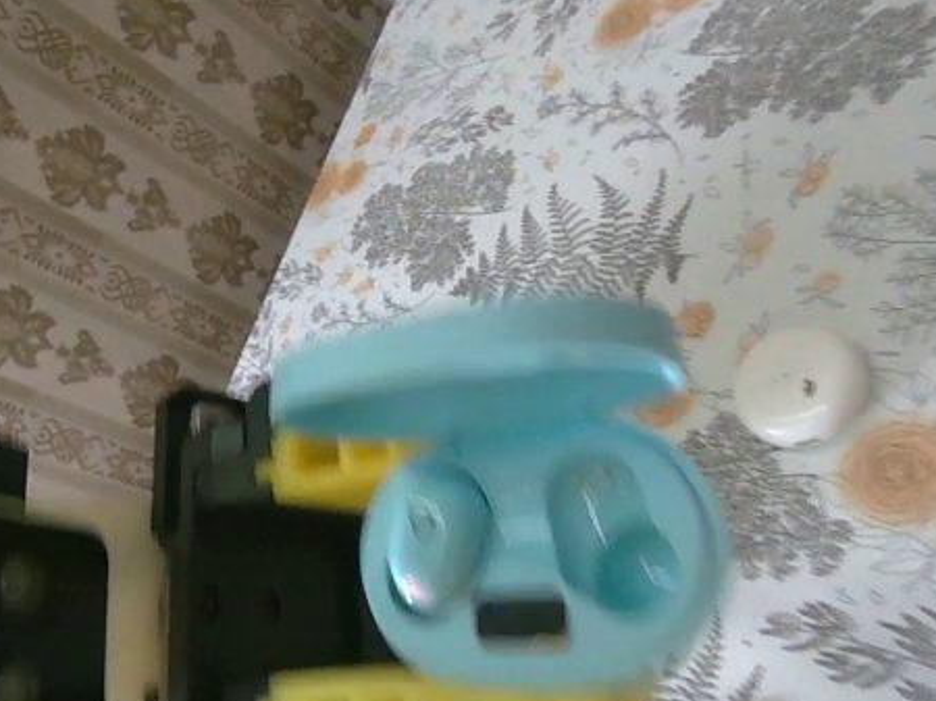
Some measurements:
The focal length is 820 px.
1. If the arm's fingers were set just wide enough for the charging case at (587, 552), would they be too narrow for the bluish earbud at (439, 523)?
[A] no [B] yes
A
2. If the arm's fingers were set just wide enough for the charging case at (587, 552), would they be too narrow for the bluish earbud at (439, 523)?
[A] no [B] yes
A
